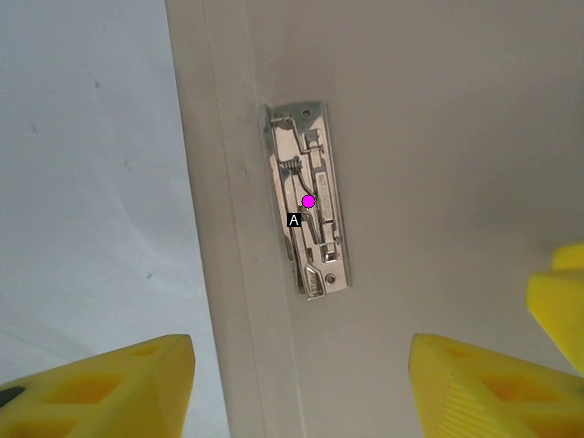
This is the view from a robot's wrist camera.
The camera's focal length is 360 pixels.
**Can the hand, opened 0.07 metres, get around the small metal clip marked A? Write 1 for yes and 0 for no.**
1

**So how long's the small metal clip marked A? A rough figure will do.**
I'd put the small metal clip marked A at 0.10 metres.

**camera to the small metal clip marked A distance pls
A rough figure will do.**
The small metal clip marked A sits about 0.19 metres away.

